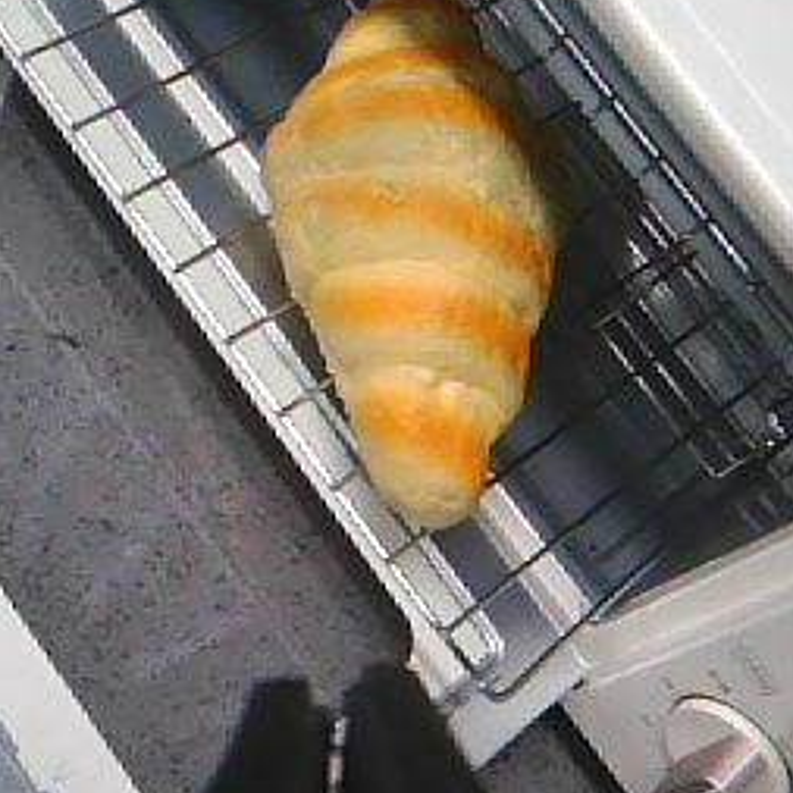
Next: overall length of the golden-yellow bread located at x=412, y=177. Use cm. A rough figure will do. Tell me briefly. around 12 cm
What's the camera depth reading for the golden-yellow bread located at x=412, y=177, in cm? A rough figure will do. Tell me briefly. Close to 38 cm.
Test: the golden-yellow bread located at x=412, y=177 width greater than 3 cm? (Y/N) Y.
